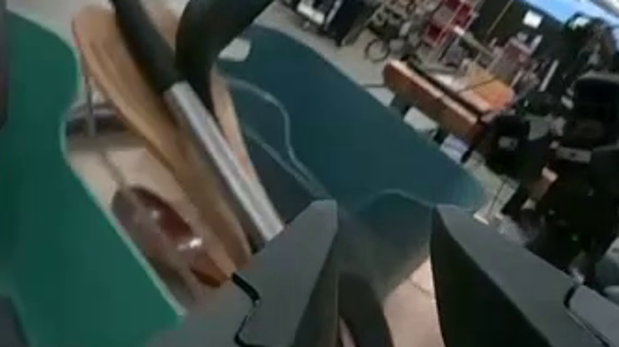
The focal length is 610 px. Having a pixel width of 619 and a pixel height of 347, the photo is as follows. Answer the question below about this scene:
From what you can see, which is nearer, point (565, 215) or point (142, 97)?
point (142, 97)

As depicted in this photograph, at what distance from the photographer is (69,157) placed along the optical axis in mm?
298

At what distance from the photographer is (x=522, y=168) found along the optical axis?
1.967ft

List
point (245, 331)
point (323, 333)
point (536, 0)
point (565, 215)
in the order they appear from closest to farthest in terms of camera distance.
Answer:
point (245, 331) < point (323, 333) < point (565, 215) < point (536, 0)

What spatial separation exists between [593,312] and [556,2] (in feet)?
14.769

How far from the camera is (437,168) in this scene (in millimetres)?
576

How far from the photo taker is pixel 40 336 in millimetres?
287

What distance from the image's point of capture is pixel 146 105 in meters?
0.338

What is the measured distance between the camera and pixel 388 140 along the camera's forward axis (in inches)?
23.57

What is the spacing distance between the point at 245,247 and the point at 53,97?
0.414 feet

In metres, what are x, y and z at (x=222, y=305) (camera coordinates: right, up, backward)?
(-0.010, -0.015, -0.070)

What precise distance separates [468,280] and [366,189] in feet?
1.722

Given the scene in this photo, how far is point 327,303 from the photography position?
8.7 cm

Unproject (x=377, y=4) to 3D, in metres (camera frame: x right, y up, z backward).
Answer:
(0.497, 1.229, -4.312)

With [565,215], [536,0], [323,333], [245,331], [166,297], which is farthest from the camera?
[536,0]

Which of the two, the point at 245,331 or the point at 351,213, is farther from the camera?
the point at 351,213

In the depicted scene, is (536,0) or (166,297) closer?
(166,297)

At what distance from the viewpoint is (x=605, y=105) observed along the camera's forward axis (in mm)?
567

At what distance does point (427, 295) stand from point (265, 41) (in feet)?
0.969

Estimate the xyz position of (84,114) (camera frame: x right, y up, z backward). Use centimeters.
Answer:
(-11.4, 3.0, -31.0)

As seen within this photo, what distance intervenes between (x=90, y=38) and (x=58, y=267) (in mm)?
120

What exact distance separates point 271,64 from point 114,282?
0.400 meters

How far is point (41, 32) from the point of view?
11.63 inches
